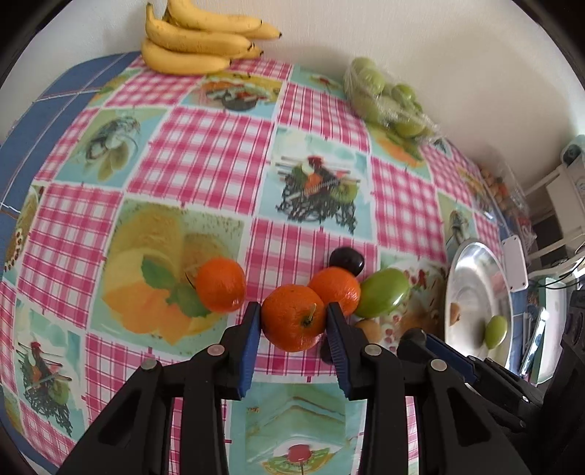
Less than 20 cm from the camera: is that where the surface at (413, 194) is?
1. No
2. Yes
1

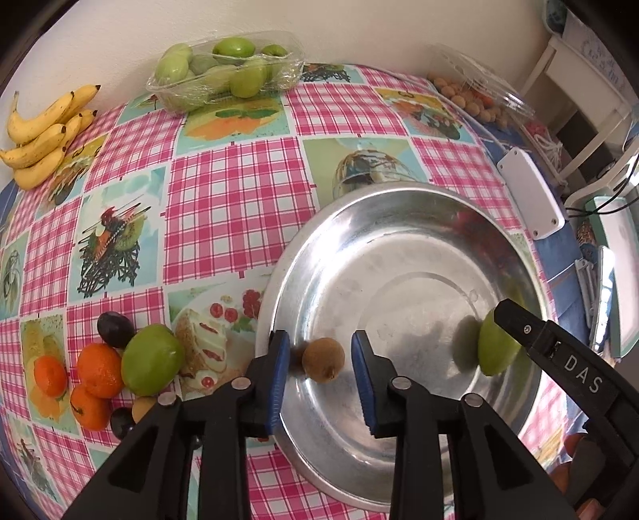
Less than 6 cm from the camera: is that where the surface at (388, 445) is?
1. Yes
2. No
2

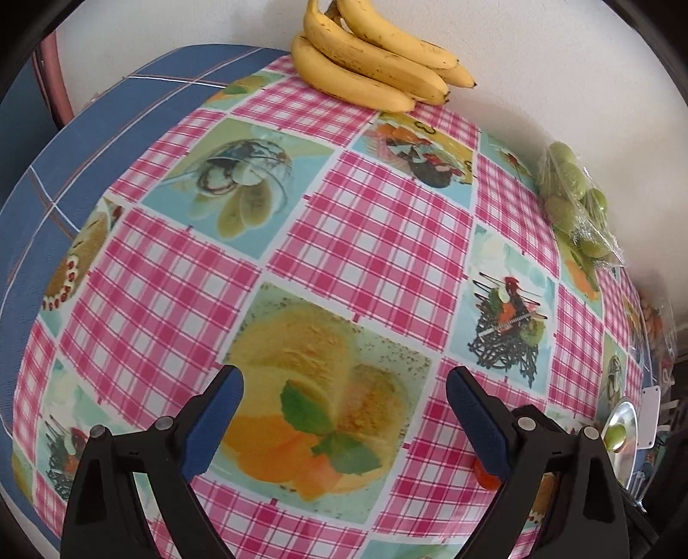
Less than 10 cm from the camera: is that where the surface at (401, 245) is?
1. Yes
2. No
2

